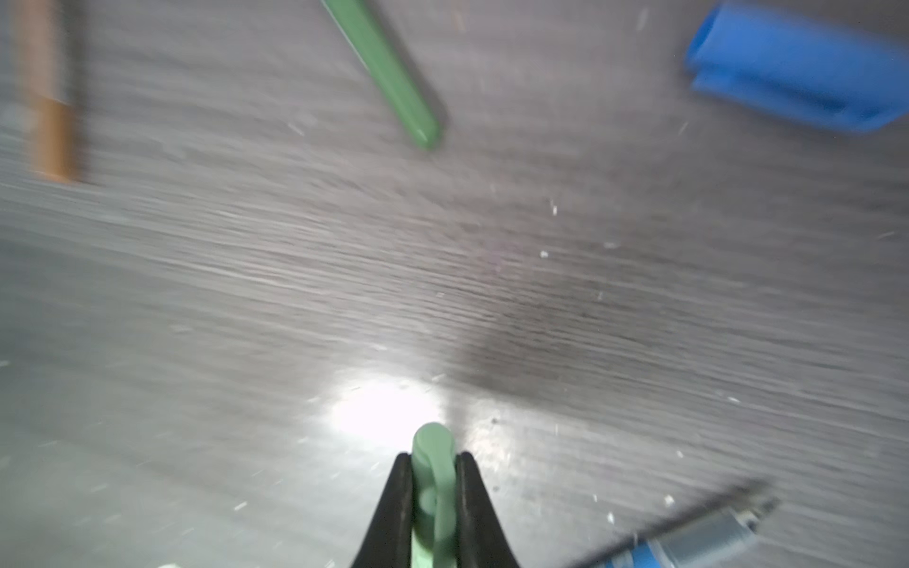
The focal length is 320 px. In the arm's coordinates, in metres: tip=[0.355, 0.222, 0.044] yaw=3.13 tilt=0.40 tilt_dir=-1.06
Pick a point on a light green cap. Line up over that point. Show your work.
Light green cap: pixel (432, 443)
Where the gripper would land: (430, 469)
Offset right in the picture ≈ 0.002 m
Offset up in the picture ≈ 0.012 m
Picture right, in the arm's axes = (cos(yaw), sin(yaw)) = (cos(3.13), sin(3.13)) = (-1.000, 0.012)
Picture up, in the arm's axes = (-sin(yaw), cos(yaw)) = (-0.012, -1.000)
Move = offset right × picture right + offset up × picture up = 0.002 × (-1.000, 0.012) + 0.012 × (-0.012, -1.000) = (-0.002, -0.012) m
Goal = tip + move = (0.355, 0.222) + (-0.002, -0.012) = (0.353, 0.210) m
Length of the move = √((-0.002)² + (-0.012)²) = 0.012 m
Lined up to begin with (within 0.02 m)? 0.012 < 0.02, so yes
